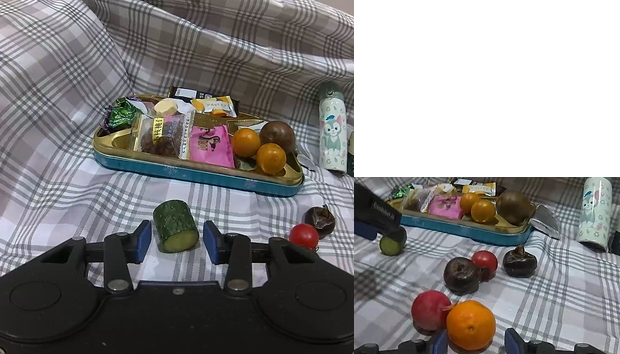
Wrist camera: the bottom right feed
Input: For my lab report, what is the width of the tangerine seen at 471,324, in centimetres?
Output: The tangerine seen at 471,324: about 4.2 cm.
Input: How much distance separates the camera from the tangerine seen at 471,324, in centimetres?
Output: The camera is 16.5 cm from the tangerine seen at 471,324.
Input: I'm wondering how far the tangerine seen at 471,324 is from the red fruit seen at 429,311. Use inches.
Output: About 1.6 in, straight-line.
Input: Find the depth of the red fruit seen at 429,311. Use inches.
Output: 7.1 in, roughly.
